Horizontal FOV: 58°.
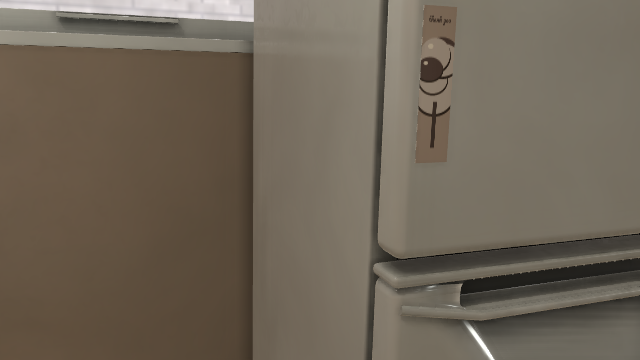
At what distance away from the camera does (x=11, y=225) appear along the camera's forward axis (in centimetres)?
108.4

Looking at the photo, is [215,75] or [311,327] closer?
[311,327]

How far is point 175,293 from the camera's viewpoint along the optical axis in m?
1.238

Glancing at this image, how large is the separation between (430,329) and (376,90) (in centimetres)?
28.8

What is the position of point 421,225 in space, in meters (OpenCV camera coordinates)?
(0.114, 0.051, 0.650)

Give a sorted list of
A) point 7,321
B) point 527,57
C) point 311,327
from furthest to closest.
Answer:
point 7,321 > point 311,327 > point 527,57

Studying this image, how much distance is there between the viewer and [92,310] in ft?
3.852

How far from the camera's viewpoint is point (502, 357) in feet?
2.401

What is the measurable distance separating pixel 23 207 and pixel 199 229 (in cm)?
33.8

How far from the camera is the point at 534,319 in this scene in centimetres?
73.9

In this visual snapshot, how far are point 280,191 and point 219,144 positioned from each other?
24.3cm

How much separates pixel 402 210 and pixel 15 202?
79.2cm

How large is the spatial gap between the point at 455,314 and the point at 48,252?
2.666 ft

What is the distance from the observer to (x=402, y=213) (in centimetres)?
64.1

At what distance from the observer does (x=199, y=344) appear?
1282 mm

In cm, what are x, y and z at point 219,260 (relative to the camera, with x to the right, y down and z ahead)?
(-22.0, 17.6, 126.5)

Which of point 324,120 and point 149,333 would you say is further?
point 149,333

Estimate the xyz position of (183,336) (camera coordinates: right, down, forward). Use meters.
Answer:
(-0.298, 0.342, 1.264)

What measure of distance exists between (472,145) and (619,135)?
22.1 centimetres

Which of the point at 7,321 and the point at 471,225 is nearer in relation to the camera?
the point at 471,225

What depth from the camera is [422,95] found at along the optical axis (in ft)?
2.029

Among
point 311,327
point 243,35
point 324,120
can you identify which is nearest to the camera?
point 324,120

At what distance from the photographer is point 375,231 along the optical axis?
2.315 ft
